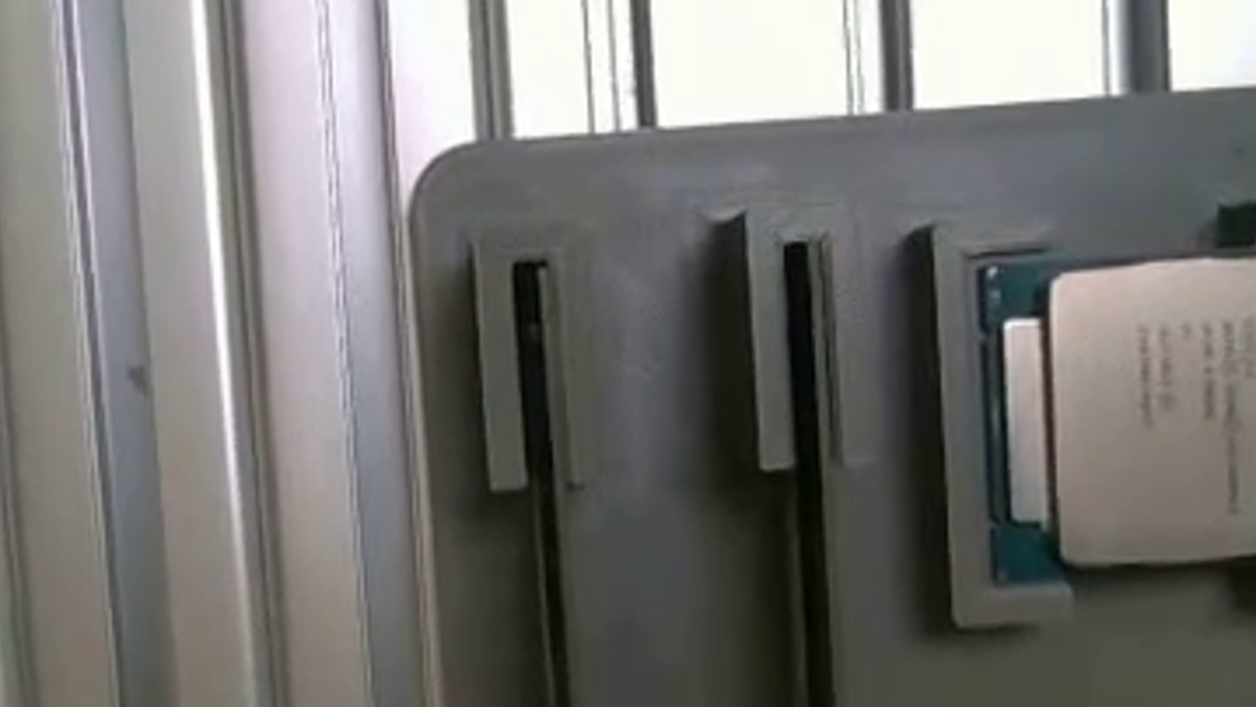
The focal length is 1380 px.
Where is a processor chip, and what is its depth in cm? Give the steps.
Location: (1184, 379)
Opposite edges: (1181, 259), (1193, 560)
Size in pixels = sqrt((1193 - 1181)**2 + (560 - 259)**2) = 301 px
Real size ~ 4.2 cm
Distance = focal length * real size / size in pixels = 1380 * 4.2 / 301 = 19.3 cm
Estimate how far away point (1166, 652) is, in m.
0.209
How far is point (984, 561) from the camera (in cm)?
19.8
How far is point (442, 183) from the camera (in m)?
0.209
